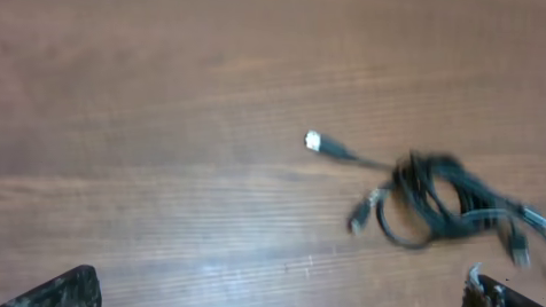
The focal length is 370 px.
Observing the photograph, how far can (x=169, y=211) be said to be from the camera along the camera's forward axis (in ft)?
0.938

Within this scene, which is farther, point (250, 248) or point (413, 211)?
point (413, 211)

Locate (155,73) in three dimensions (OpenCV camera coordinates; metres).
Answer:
(-0.106, -0.072, 0.340)

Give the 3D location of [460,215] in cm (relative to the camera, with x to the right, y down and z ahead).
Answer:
(18.4, 6.1, 35.8)

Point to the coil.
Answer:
(441,203)

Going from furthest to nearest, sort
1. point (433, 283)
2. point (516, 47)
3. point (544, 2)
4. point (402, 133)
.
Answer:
point (544, 2) > point (516, 47) > point (402, 133) > point (433, 283)

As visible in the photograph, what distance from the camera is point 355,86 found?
40.0 centimetres

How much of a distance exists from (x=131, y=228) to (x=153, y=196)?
0.028 metres

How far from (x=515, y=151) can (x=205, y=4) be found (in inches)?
15.27

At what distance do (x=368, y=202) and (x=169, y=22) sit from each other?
0.259 meters

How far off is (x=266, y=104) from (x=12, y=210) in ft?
0.709

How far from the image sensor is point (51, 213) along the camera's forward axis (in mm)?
264

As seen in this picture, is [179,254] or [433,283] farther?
[433,283]

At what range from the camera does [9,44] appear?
0.315m

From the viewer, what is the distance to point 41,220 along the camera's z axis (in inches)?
10.24

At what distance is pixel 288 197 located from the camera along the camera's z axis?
0.318m

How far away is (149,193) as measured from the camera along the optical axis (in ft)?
0.948

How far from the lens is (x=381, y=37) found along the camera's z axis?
1.479 feet
